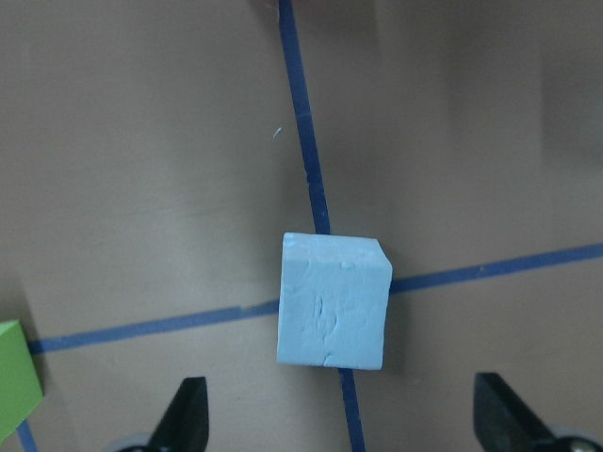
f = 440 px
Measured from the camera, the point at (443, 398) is 317 millimetres away.
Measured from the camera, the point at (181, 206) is 282 millimetres away.
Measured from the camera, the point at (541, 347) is 308 millimetres away.
